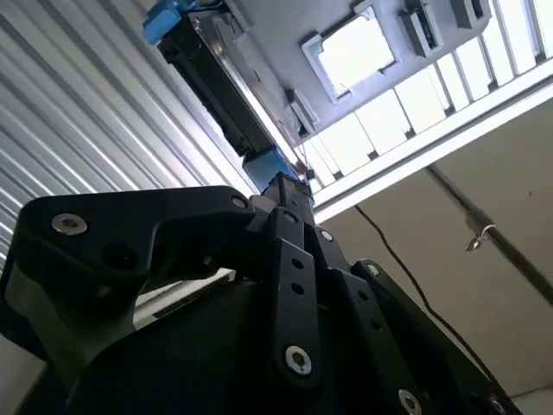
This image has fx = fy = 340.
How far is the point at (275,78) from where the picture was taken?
About 28.9 cm.
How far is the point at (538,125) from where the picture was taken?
About 106.6 cm.
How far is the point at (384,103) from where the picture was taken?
About 31.3 cm.
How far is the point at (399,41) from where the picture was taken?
About 27.6 cm.
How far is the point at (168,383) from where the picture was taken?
About 5.8 cm.
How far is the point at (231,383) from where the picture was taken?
About 6.3 cm.
